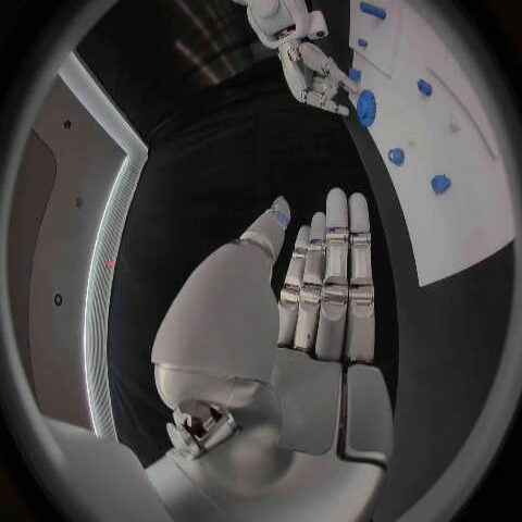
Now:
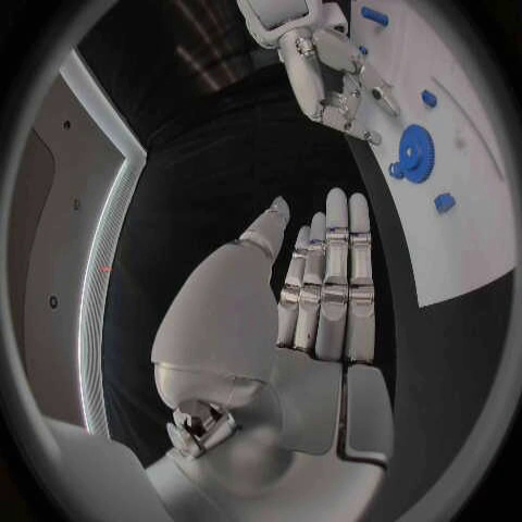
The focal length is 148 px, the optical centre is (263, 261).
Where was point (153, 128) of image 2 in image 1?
[154, 124]
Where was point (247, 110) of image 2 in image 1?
[247, 103]
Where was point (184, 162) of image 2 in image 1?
[185, 156]
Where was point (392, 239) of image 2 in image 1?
[392, 222]
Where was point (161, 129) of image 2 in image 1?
[161, 125]
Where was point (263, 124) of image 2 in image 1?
[264, 116]
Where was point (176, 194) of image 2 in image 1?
[179, 188]
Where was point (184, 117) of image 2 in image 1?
[184, 112]
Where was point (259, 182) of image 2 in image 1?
[261, 173]
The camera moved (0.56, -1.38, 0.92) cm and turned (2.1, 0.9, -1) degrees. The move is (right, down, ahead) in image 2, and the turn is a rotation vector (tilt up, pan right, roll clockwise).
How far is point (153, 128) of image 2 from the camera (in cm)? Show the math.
In image 1: (154, 124)
Lens distortion: too large to triangulate
Estimated depth ≈ 104.3 cm
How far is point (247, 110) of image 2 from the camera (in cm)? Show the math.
In image 1: (247, 103)
Lens distortion: small
Corrected for the turn = (247, 103) rotated by (-2.1, -0.9, 1) degrees = (248, 114)
Parallax in y = 114 − 110 = 4 px, too small to triangulate
Estimated depth ≈ 105.2 cm
